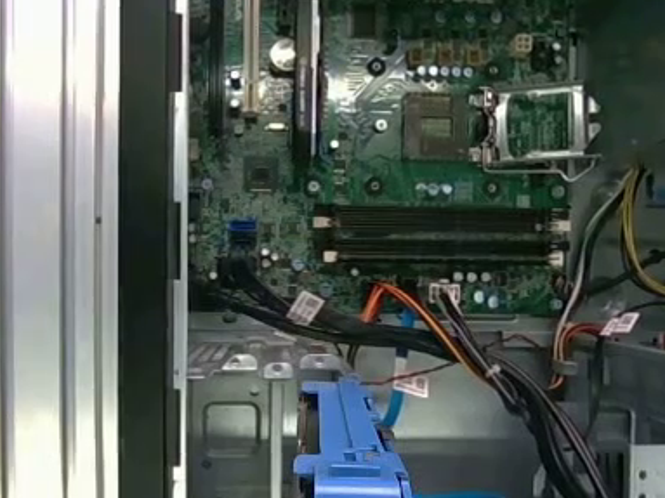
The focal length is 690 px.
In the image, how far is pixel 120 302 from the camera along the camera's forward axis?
0.882 ft

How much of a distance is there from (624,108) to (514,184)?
79mm

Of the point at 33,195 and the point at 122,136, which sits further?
the point at 33,195

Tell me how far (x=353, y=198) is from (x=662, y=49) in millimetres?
186

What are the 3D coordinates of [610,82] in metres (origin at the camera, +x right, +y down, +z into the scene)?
(0.162, -0.097, 0.415)

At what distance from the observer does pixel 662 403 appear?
0.333 metres

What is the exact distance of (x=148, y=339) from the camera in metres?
0.270

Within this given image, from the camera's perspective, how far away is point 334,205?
1.383 ft

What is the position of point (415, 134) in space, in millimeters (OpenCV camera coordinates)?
(52, -71, 441)

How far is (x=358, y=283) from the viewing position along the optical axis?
1.418 ft

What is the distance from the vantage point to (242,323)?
437mm

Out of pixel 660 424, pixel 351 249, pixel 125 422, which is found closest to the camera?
pixel 125 422

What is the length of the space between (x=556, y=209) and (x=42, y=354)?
13.47 inches

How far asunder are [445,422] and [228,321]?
6.22 inches

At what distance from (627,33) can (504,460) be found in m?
0.272

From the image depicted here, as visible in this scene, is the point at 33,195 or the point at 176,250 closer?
the point at 176,250

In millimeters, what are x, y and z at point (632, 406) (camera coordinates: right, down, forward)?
(157, 83, 359)

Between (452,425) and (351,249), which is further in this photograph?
(452,425)

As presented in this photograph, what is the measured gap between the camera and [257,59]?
423 mm

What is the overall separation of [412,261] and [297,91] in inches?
5.09

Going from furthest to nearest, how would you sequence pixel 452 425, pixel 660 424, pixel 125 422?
1. pixel 452 425
2. pixel 660 424
3. pixel 125 422

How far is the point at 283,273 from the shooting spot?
1.413 feet

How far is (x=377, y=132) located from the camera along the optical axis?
44.1 centimetres
